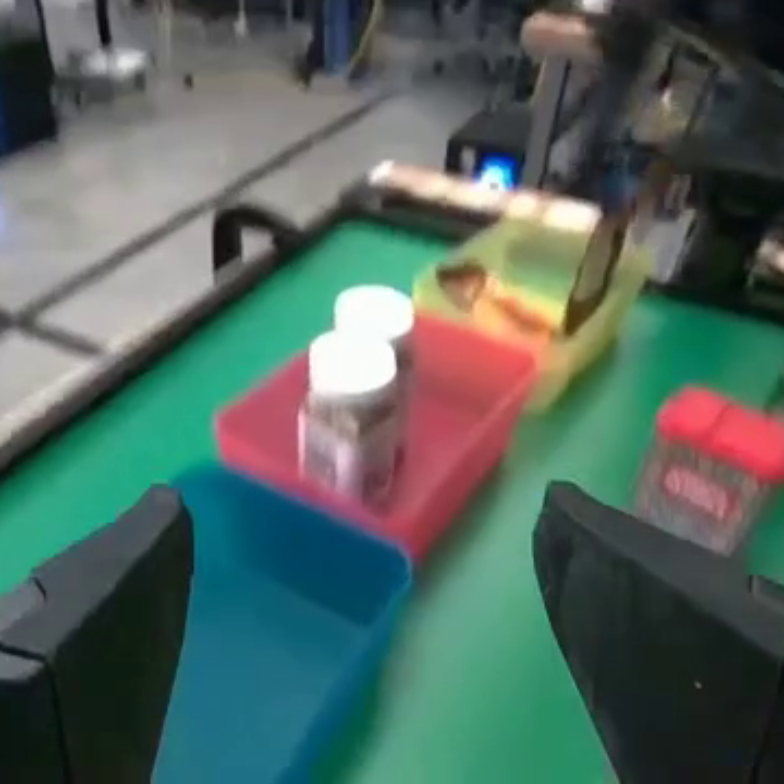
[INFO] forward TCP travel left to the blue bin near (301, 584): 242 mm
[INFO] pre-approach end effector alignment for the blue bin near (301, 584): 8 mm left / 178 mm down
[INFO] TCP to the pink tray near (475, 373) along tool axis: 405 mm
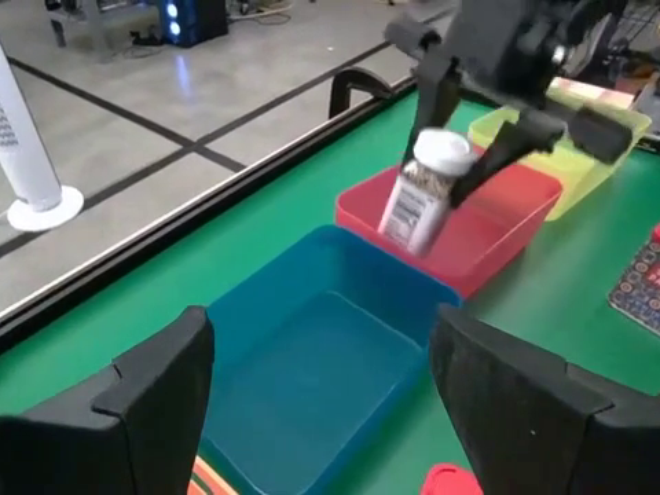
[INFO] forward TCP travel left to the pink tray near (490, 228): 376 mm
[INFO] TCP to the blue bin near (325, 321) along tool axis: 255 mm
